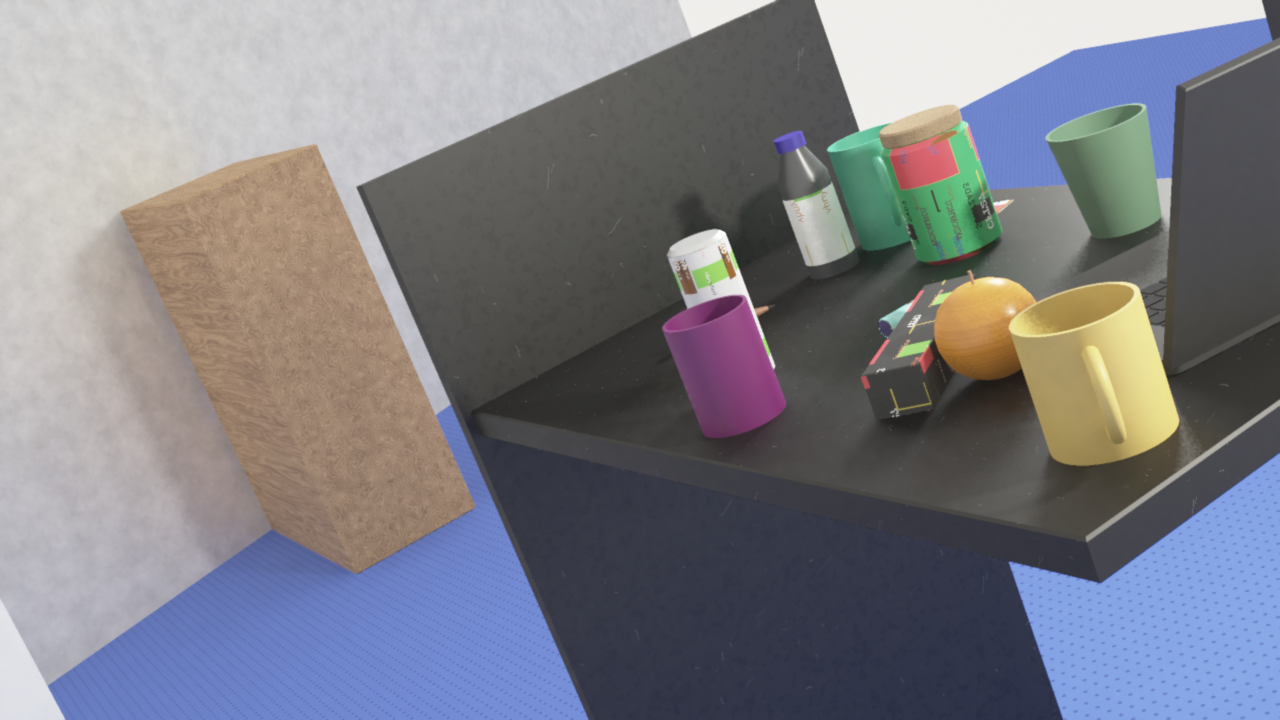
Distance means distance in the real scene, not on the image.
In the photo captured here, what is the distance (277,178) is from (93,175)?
2.814 feet

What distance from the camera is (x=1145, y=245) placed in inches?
49.92

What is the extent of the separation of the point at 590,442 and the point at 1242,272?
1.966 feet

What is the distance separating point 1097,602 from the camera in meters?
2.54

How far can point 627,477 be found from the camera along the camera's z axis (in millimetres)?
1725

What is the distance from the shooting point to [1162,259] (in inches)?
48.01

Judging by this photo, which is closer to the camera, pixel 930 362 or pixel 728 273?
pixel 930 362

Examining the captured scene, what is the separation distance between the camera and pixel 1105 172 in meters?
1.33

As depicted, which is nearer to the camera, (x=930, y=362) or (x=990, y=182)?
(x=930, y=362)

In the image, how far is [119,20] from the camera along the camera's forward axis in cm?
458.8

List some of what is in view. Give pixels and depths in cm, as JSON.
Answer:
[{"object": "cup", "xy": [1109, 169], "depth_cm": 133.2}, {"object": "mug", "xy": [1095, 373], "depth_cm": 89.5}]

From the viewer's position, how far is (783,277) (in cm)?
166.6

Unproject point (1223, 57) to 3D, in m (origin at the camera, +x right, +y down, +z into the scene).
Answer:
(2.229, -1.155, 5.969)

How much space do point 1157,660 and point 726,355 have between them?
1.37 meters

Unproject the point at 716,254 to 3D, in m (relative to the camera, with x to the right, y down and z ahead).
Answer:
(0.064, -0.089, 1.317)

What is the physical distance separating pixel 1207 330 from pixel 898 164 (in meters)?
0.49

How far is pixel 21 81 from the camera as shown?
4325mm

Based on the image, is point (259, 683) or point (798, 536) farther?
point (259, 683)
